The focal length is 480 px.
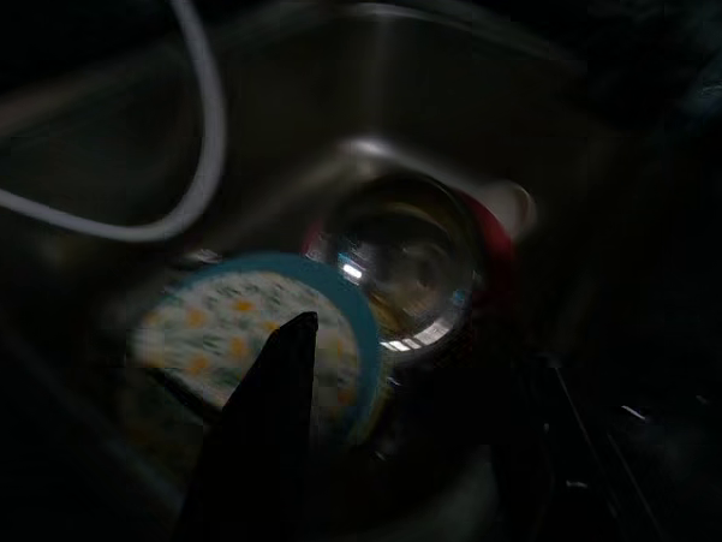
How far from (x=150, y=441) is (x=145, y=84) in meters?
0.277

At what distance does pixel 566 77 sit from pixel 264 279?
1.190 feet

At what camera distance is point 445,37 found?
20.73 inches

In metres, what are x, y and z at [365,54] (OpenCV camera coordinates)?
(0.006, -0.251, 0.556)

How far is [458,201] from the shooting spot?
40.7 cm

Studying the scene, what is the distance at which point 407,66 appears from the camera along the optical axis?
56.4 centimetres

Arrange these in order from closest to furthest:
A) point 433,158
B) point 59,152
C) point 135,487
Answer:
1. point 135,487
2. point 59,152
3. point 433,158

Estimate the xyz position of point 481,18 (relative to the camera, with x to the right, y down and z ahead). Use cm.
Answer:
(12.8, -26.9, 51.0)

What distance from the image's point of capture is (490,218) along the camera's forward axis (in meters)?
0.458

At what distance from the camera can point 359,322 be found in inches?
16.40

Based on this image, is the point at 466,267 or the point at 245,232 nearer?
the point at 466,267

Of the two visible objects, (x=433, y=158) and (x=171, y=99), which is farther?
(x=433, y=158)

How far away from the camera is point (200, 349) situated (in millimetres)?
403

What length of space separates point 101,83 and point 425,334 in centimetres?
31.8

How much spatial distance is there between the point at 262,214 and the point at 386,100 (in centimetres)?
21.3

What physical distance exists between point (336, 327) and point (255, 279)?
9.1 centimetres

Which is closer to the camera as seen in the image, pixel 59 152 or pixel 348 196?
pixel 59 152

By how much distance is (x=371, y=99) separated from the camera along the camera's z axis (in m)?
0.597

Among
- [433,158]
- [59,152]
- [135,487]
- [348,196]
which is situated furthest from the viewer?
[433,158]

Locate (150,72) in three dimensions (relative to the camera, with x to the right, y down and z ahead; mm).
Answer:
(-169, -159, 381)

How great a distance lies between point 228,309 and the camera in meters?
0.426

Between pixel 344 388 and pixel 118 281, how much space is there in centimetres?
21.8

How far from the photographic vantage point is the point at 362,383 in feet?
1.254
